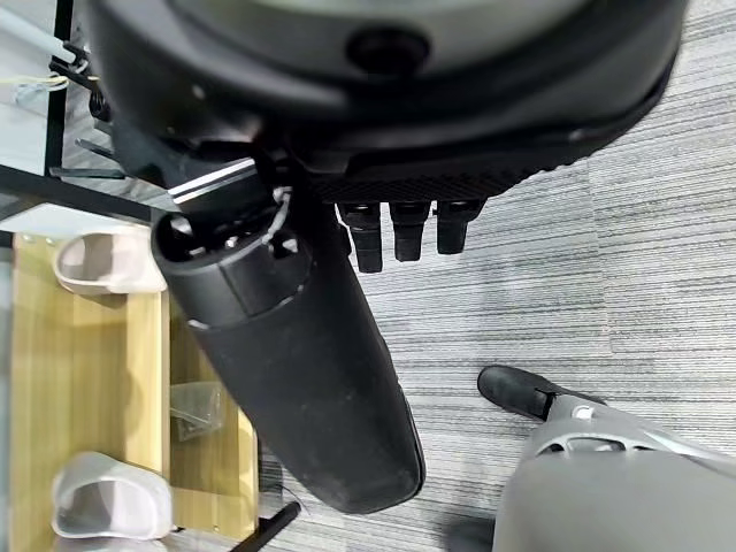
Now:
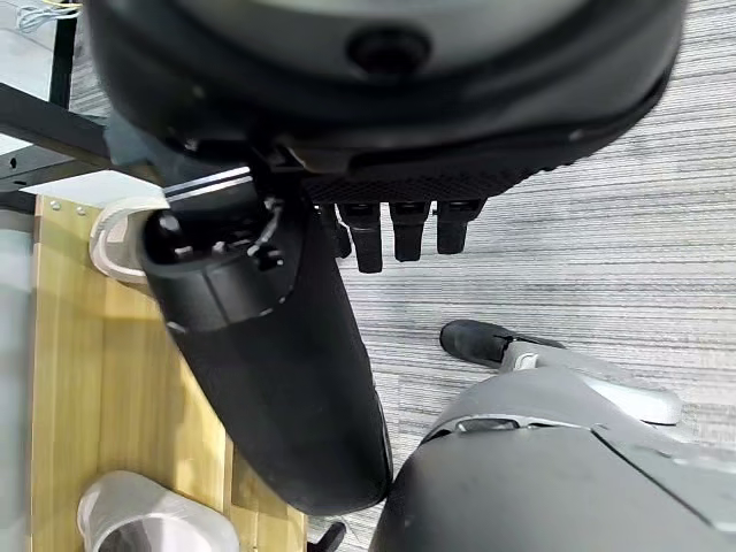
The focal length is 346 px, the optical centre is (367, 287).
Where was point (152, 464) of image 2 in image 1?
[109, 443]
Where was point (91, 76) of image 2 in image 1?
[79, 135]
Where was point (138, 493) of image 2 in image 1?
[96, 465]
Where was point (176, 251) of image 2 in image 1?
on the gripper
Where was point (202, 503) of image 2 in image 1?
[144, 467]
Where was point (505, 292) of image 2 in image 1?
[418, 283]
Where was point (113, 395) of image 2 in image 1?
[80, 390]
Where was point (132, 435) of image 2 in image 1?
[95, 421]
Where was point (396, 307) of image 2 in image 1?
hidden
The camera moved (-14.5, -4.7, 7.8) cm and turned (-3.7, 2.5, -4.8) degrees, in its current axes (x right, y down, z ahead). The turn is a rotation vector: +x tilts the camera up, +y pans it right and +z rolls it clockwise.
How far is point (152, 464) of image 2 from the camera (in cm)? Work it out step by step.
In image 1: (109, 443)
Lens distortion: small
Corrected for the turn = (109, 443) rotated by (3.7, -2.5, 4.8) degrees = (80, 399)
Disparity in x = 80 - 152 = -72 px
Pixels from centre = 80 - 367 = -287 px
Depth = (focal length · move right - pixels from centre · move ahead) / disparity = (346 · (-14.5) - (-287) · 7.8) / (-72) = (-5017 - (-2238.6)) / (-72) = -2778.4 / (-72) = 38.6 cm
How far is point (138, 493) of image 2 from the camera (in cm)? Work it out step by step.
In image 1: (96, 465)
Lens distortion: small
Corrected for the turn = (96, 465) rotated by (3.7, -2.5, 4.8) degrees = (66, 420)
Disparity in y = 420 - 493 = -73 px
Pixels from centre = 420 - 287 = 133 px
Depth = (focal length · move down - pixels from centre · move ahead) / disparity = (346 · (-4.7) - 133 · 7.8) / (-73) = (-1626.2 - 1037.4) / (-73) = -2663.6 / (-73) = 36.5 cm
